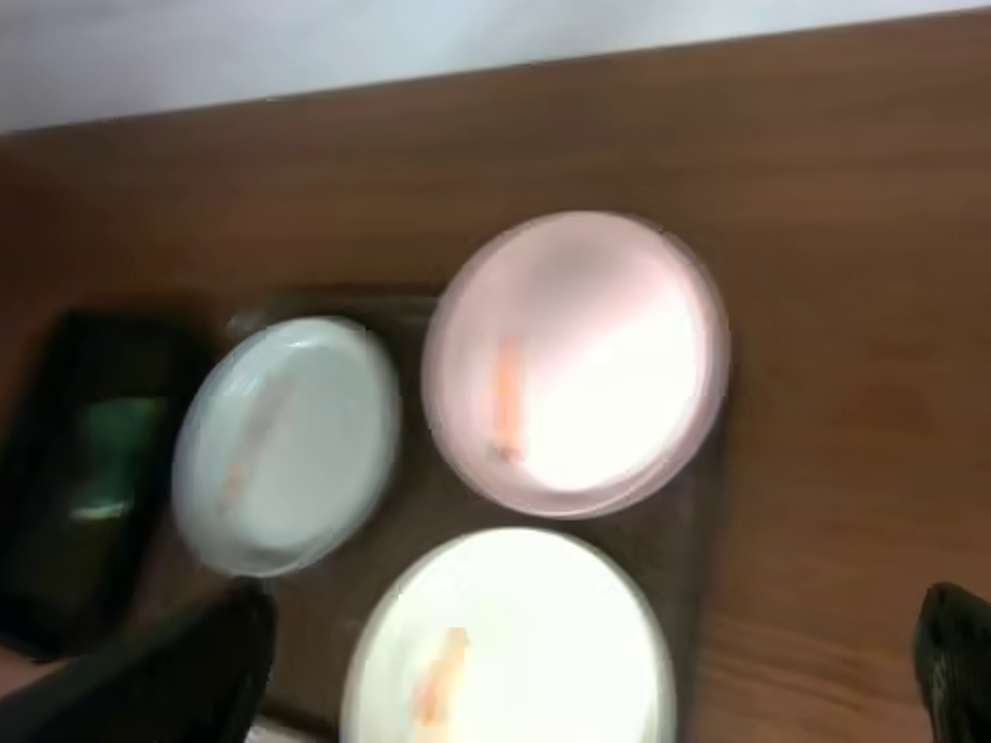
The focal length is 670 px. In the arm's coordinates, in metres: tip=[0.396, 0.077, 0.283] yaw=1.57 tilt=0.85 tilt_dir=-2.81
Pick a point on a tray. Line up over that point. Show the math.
Tray: at (653, 535)
Where the gripper would land: (785, 618)
Gap right in the picture: about -0.071 m
Gap up in the picture: about 0.045 m
Picture right, in the arm's axes = (cos(yaw), sin(yaw)) = (cos(1.57), sin(1.57)) = (0.001, 1.000)
Picture up, in the arm's axes = (-sin(yaw), cos(yaw)) = (-1.000, 0.001)
Move = gap right * picture right + gap up * picture up = -0.071 * (0.001, 1.000) + 0.045 * (-1.000, 0.001) = (-0.045, -0.071) m
Goal = tip + move = (0.396, 0.077) + (-0.045, -0.071) = (0.351, 0.006) m
Length of the move = sqrt((-0.045)^2 + (-0.071)^2) = 0.084 m
Lined up before the move (within 0.02 m)? 0.084 >= 0.02, so no
